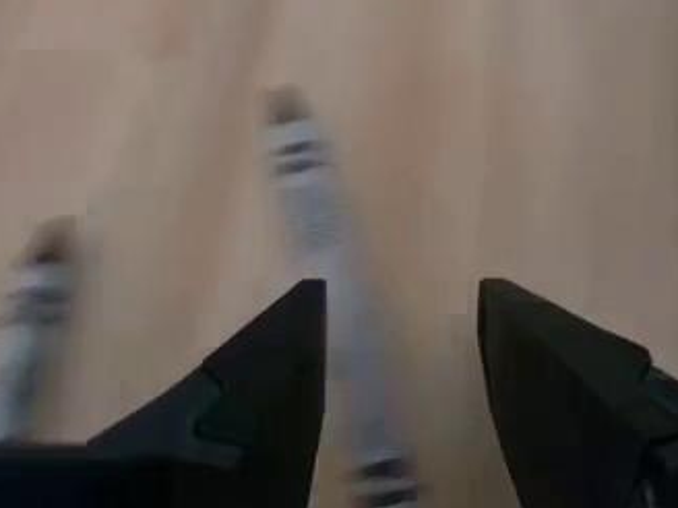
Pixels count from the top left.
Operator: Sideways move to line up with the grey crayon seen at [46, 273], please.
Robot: About 6.9cm to the left, I think.
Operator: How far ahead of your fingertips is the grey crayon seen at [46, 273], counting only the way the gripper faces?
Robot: 1.8cm.
